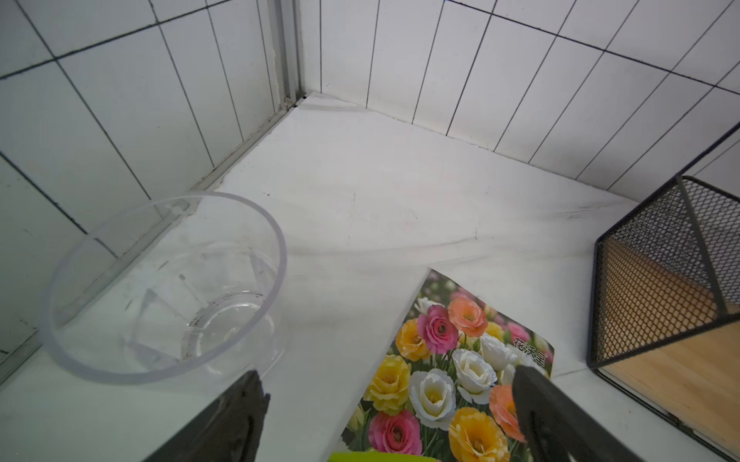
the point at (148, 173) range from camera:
0.240 m.
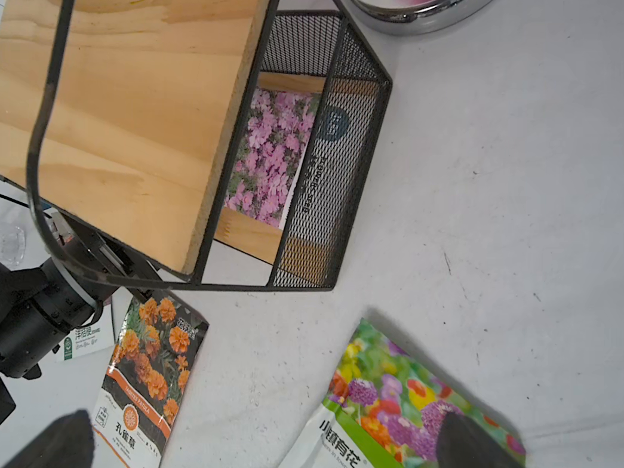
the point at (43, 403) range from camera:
0.496 m.
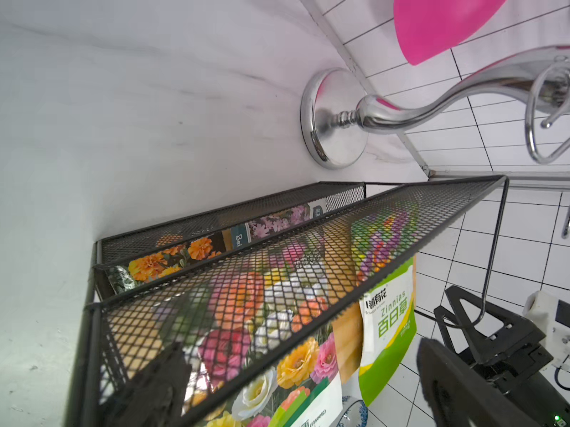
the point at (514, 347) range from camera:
0.227 m.
